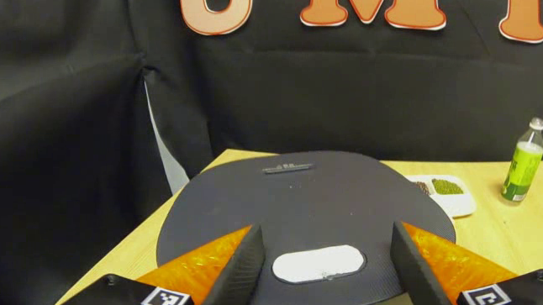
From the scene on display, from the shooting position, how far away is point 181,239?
181mm

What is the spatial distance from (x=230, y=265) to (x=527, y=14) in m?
0.831

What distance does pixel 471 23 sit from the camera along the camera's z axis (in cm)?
44.4

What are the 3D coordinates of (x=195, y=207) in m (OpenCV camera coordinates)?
(-0.066, 0.054, 0.219)

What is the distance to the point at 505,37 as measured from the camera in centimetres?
42.0

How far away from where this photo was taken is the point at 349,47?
60.7 centimetres

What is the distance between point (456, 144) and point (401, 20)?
0.421 m

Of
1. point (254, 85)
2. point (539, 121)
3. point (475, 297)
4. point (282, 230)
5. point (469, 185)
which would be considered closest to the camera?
point (475, 297)

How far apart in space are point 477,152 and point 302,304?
2.497 feet

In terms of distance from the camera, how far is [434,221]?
160 mm

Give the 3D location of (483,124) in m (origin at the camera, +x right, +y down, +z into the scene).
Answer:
(0.577, -0.068, 0.565)

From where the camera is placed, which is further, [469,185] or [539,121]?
[469,185]

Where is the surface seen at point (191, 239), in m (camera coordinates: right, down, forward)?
(-0.060, 0.072, 0.181)

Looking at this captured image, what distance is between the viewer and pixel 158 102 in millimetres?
994

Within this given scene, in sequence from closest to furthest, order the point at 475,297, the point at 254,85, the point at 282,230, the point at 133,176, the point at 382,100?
the point at 475,297 < the point at 282,230 < the point at 382,100 < the point at 254,85 < the point at 133,176

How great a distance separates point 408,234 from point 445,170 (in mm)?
579

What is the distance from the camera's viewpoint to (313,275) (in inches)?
5.39

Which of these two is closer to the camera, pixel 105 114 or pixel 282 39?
pixel 282 39

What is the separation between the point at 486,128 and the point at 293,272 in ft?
2.398

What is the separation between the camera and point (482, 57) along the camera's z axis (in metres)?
0.478

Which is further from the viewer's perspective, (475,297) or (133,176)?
(133,176)

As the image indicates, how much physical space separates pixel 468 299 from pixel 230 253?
0.352ft

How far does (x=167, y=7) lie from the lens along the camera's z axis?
79.9 cm
